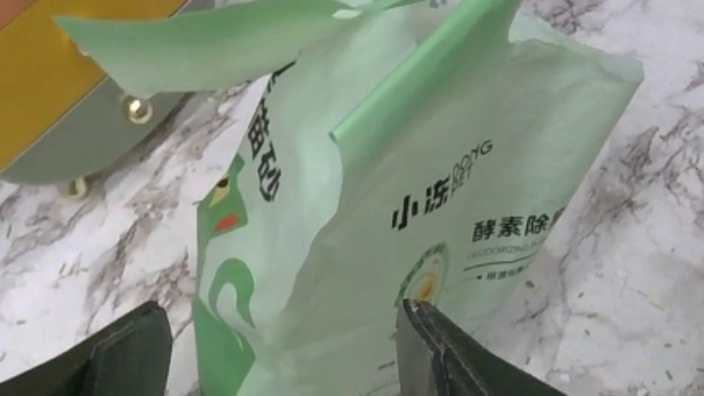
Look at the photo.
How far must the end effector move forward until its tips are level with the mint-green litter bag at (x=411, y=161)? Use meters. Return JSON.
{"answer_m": 0.080}

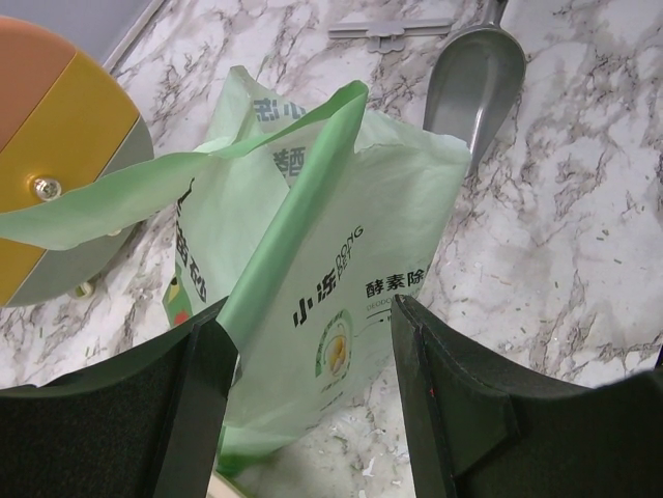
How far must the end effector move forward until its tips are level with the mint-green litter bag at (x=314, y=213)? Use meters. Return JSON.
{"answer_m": 0.022}

